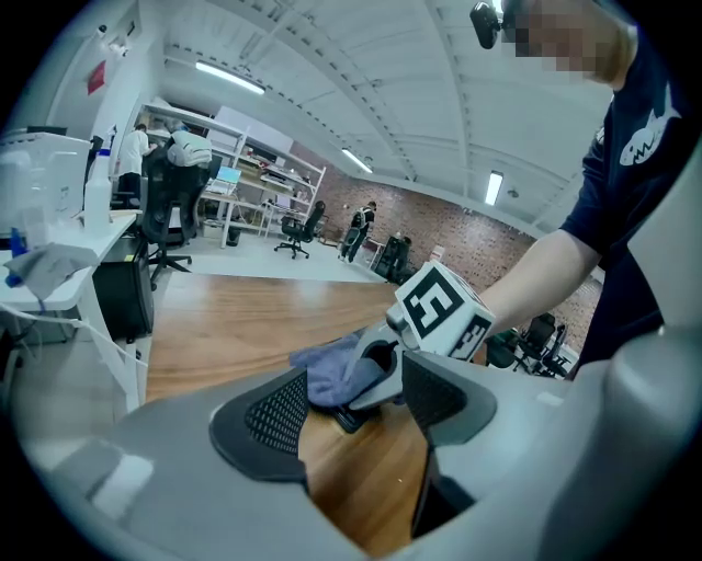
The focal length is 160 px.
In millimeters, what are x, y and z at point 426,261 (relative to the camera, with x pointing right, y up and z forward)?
(1875, 354, 3965)

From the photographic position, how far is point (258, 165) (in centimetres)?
251.8

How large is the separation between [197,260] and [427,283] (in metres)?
2.35

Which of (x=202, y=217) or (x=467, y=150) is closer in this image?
(x=467, y=150)

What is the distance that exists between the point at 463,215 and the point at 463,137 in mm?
2232

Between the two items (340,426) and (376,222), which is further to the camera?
(376,222)

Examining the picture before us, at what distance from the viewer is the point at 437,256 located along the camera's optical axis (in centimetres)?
366.8

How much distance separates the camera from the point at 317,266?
2.98 meters

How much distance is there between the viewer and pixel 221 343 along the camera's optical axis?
8.36 inches

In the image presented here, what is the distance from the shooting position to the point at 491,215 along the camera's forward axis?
116.03 inches

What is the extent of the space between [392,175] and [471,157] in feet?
8.74

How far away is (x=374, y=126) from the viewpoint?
89.49 inches

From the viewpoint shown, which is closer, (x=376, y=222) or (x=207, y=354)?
(x=207, y=354)

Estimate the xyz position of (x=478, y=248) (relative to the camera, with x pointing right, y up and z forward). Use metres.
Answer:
(2.918, 0.625, 3.238)

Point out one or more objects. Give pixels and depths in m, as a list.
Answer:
- cloth (330, 371): 0.212 m

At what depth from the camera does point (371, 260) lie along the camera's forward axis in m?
4.41

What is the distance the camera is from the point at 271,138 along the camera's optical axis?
12.744 ft

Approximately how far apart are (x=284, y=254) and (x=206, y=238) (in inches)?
52.46
